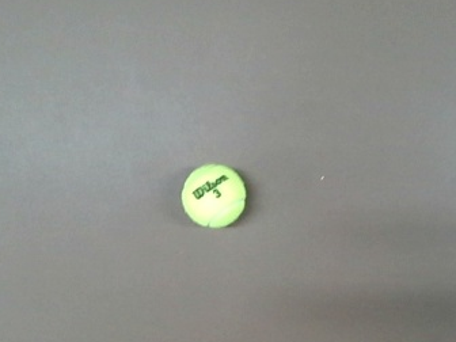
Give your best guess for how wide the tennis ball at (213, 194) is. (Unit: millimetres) 65 millimetres
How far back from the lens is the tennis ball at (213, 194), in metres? 0.546 metres
